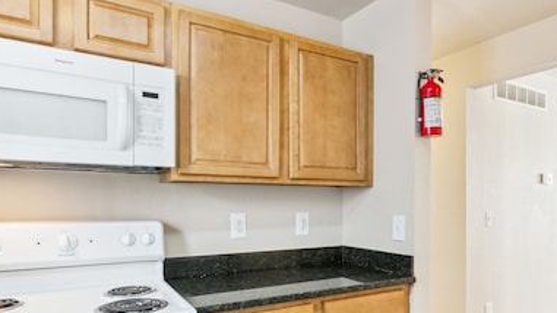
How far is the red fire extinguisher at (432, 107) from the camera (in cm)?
216.0
